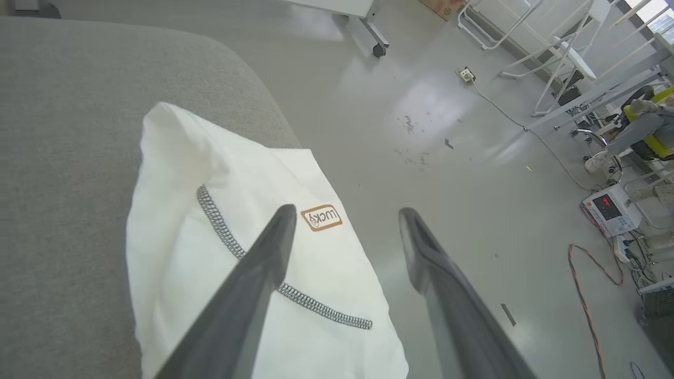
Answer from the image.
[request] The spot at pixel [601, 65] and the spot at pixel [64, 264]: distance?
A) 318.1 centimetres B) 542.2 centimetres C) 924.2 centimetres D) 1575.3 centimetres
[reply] A) 318.1 centimetres
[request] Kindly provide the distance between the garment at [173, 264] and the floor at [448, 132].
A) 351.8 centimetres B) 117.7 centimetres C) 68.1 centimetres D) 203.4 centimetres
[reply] B) 117.7 centimetres
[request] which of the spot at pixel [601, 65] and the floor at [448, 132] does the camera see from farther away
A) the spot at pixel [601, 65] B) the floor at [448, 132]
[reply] A) the spot at pixel [601, 65]
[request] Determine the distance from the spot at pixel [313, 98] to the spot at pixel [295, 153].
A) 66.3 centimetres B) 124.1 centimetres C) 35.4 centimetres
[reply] A) 66.3 centimetres
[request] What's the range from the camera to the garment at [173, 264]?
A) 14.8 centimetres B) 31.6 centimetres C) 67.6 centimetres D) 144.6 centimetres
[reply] A) 14.8 centimetres
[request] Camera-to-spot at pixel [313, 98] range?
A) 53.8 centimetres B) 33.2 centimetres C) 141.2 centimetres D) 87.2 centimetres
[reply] D) 87.2 centimetres
